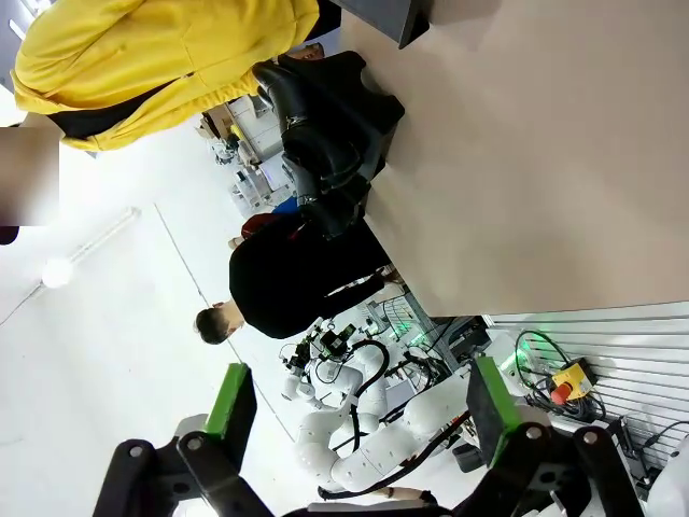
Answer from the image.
<question>How far is the spot at pixel (113,172) from where the picture was taken, in metres?</question>
<answer>4.53 m</answer>
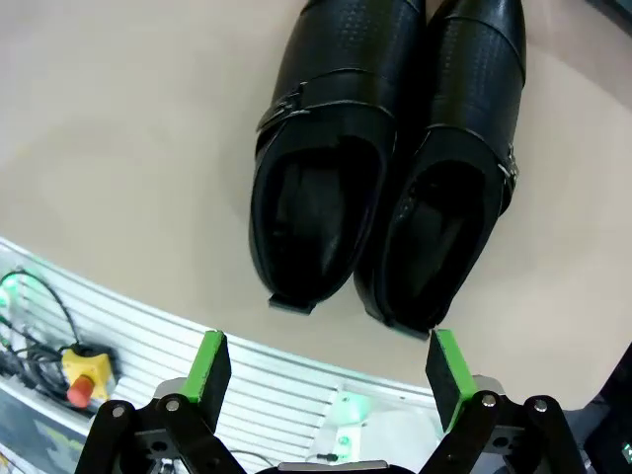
<question>How far is the red stop button @ (78,380) from where the picture was taken, in metres?</question>
<answer>0.44 m</answer>
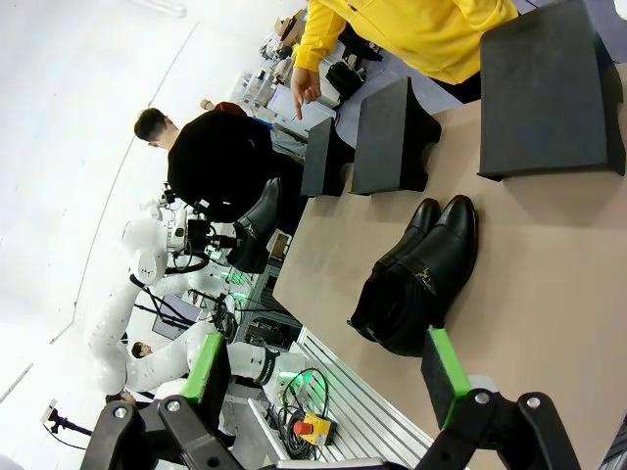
<question>How far is the table @ (549,295) from where the picture was taken, in metres?</question>
<answer>0.37 m</answer>
